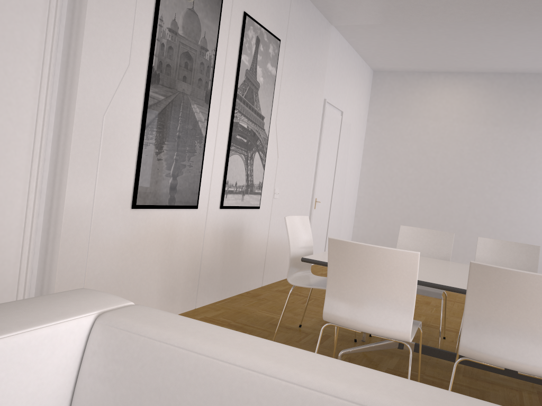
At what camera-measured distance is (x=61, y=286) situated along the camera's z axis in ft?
9.02

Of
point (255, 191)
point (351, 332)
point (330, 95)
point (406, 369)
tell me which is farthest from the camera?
point (330, 95)

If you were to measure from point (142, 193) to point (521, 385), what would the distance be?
292cm

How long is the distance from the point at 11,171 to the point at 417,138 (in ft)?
23.9

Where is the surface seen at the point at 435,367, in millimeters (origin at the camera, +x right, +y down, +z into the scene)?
(1186, 1253, 3376)

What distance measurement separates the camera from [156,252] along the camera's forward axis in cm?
350

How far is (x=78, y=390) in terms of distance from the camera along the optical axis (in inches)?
38.4

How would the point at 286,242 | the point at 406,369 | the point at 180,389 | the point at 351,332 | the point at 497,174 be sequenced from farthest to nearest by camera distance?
the point at 497,174, the point at 286,242, the point at 351,332, the point at 406,369, the point at 180,389

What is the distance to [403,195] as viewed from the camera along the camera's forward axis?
8.61 meters

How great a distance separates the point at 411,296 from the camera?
7.77ft

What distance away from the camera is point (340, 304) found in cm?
252

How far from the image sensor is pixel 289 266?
135 inches

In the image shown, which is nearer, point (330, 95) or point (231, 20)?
point (231, 20)

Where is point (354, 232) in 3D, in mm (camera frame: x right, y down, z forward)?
(1596, 761, 8984)

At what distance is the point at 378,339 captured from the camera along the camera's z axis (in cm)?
385

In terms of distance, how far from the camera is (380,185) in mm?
8792

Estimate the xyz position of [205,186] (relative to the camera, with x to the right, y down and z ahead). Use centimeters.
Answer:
(-56, -6, 398)

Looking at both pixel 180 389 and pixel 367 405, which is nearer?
pixel 367 405

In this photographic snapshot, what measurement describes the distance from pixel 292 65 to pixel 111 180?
2897 mm

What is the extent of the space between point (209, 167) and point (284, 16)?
6.55 feet

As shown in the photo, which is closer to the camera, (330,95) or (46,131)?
(46,131)

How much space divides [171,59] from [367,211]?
6.22 metres

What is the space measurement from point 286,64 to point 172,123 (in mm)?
2078
